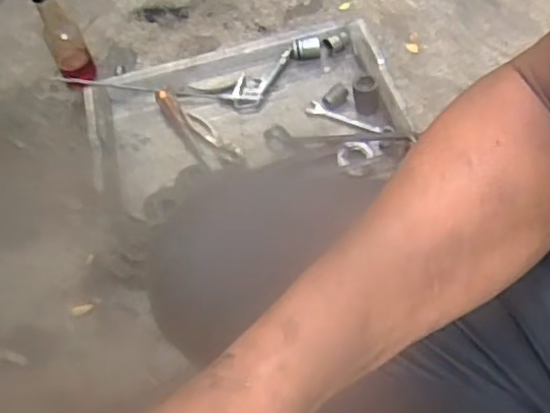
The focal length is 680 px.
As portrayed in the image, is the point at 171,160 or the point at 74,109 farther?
the point at 74,109

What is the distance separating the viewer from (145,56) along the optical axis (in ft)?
3.75

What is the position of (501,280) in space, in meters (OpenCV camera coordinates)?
(0.113, 0.037, 0.337)

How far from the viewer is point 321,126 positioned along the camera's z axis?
988 millimetres

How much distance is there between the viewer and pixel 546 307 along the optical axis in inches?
15.85

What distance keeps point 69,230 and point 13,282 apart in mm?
90

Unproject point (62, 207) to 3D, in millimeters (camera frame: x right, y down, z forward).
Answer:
(-284, -3, 968)

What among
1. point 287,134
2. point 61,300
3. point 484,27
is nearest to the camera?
point 61,300

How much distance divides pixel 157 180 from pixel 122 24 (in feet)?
1.25

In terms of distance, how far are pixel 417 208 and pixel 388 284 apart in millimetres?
39

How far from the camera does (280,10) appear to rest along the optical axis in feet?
3.87

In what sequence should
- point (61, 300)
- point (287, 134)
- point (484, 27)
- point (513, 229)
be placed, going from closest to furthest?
point (513, 229) < point (61, 300) < point (287, 134) < point (484, 27)

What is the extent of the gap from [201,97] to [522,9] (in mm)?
566

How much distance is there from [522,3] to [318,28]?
1.191ft

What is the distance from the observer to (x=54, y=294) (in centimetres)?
89.7

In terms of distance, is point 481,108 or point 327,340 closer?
point 327,340

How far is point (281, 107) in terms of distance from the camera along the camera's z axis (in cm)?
103.3

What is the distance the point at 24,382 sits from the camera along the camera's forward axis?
82.6 centimetres

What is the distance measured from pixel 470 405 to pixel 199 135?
2.197ft

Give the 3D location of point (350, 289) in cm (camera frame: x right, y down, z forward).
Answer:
(3.2, 3.3, 28.5)

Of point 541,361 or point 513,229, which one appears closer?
point 513,229

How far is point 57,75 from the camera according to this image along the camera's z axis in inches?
44.29

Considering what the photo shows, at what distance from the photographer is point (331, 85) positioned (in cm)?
102.3
